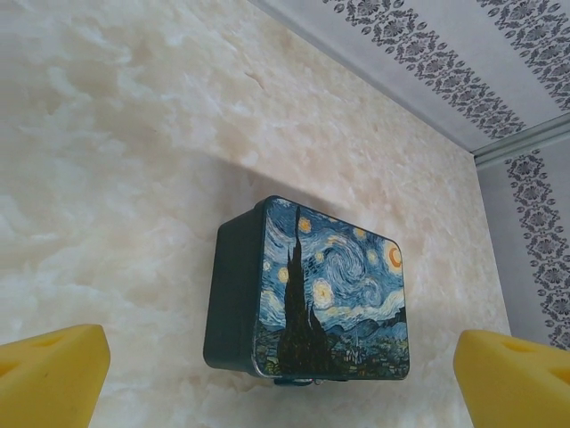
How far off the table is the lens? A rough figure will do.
27 cm
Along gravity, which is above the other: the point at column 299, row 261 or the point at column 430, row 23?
The point at column 430, row 23
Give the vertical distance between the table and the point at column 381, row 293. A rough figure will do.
7 cm
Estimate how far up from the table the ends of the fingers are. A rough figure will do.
19 cm
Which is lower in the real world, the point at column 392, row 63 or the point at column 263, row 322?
The point at column 392, row 63
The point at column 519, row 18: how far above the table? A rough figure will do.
19 cm
